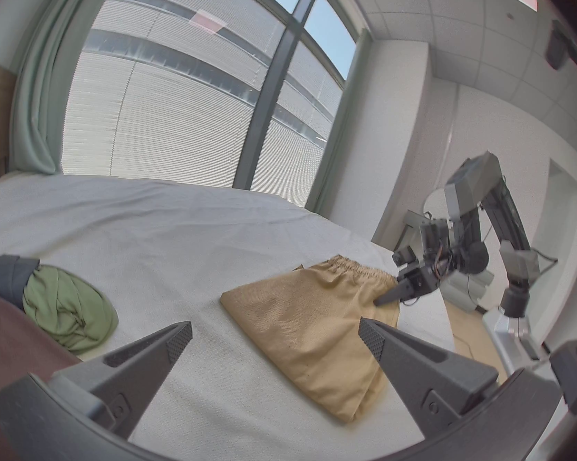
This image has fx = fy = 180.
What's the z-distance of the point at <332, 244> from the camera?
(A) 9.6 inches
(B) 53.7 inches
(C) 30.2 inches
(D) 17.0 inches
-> (C)
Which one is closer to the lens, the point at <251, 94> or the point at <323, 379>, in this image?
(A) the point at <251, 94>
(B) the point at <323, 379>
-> (B)
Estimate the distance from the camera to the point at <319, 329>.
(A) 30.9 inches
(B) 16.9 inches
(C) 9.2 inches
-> (C)
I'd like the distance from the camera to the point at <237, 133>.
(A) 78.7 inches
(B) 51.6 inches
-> (B)
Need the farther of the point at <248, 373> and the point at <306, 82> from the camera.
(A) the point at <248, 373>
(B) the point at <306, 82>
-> (B)
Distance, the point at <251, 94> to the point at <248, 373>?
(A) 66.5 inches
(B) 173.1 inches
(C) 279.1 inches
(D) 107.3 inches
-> (A)
